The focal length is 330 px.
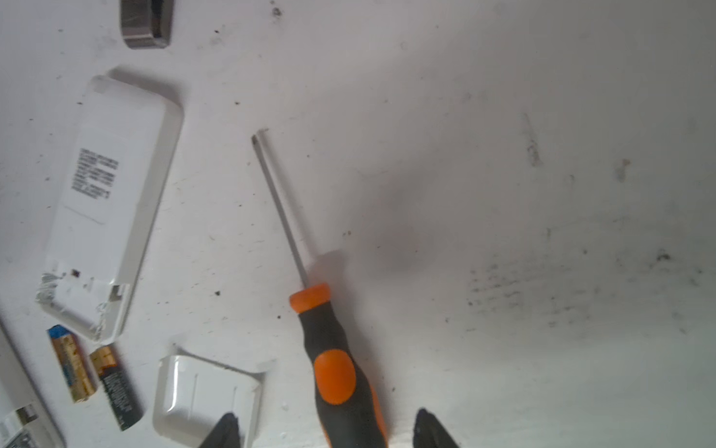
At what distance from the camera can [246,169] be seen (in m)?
0.161

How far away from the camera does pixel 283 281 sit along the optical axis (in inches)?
6.11

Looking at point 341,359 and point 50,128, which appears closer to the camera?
point 341,359

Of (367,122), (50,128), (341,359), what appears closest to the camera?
(341,359)

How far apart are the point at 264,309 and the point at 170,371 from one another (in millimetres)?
61

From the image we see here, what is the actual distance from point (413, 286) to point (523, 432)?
0.231 ft

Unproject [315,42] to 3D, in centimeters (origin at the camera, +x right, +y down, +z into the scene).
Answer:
(-2.1, -8.0, 15.8)

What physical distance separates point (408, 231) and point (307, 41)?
97 mm

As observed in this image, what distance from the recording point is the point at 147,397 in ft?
0.541

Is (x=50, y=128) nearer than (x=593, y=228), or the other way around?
(x=593, y=228)

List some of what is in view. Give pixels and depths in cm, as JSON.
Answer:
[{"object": "orange-handled screwdriver", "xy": [344, 394], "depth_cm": 12.7}]

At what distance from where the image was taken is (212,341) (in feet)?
0.525

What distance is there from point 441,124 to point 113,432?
231mm

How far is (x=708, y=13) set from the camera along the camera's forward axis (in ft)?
0.442

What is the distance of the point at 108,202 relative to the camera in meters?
0.154

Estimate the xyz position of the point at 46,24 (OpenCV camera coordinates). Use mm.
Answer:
(-188, -112, 186)

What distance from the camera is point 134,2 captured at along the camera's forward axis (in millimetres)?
160

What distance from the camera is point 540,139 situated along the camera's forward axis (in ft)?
0.464
